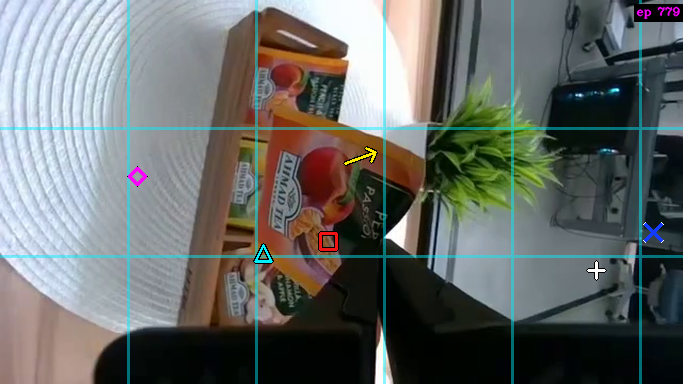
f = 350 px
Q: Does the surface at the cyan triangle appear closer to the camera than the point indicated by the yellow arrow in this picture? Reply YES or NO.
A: NO
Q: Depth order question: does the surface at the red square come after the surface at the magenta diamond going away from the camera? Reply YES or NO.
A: NO
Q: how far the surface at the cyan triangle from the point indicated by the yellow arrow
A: about 2.8 inches
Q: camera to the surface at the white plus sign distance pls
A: about 142.8 inches
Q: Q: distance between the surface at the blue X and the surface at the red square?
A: about 129.0 inches
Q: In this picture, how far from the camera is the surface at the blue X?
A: about 98.1 inches
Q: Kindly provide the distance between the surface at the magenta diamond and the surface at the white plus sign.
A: about 175.7 inches
